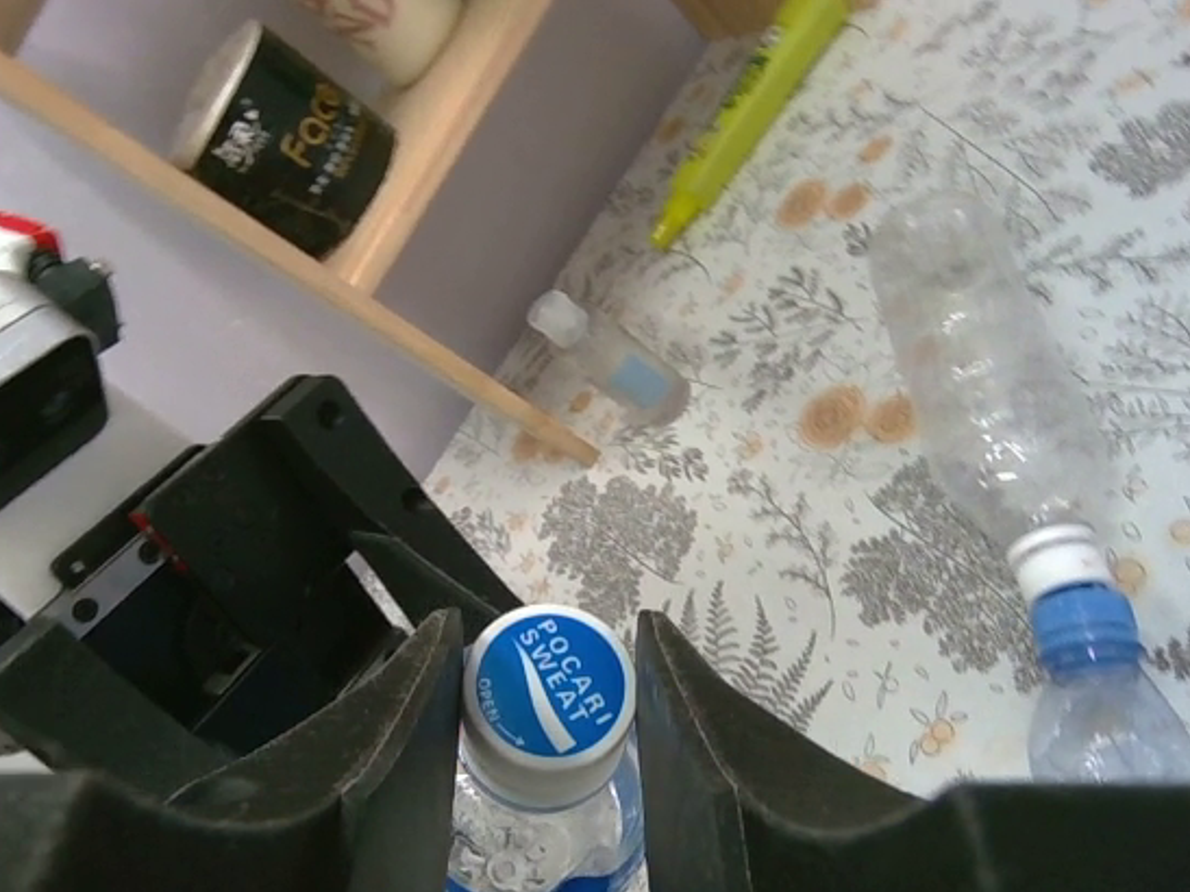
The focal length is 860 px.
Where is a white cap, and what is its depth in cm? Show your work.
Location: (1060, 555)
Edge pixels: (1048, 527), (1064, 585)
Size in pixels = √((1064 − 1048)² + (585 − 527)²) = 60 px
Actual size ≈ 2.3 cm
Depth = focal length × actual size ÷ size in pixels = 860 × 2.3 ÷ 60 = 33.0 cm
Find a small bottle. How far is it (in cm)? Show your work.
Location: (618, 366)
Edge pixels: (588, 377), (629, 335)
Size in pixels = √((629 − 588)² + (377 − 335)²) = 59 px
Actual size ≈ 3.6 cm
Depth = focal length × actual size ÷ size in pixels = 860 × 3.6 ÷ 59 = 52.5 cm
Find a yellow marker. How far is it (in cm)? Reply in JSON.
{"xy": [808, 22], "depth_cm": 60.5}
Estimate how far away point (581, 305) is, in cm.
52.4
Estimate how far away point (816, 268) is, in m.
0.53
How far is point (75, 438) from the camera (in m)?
0.20
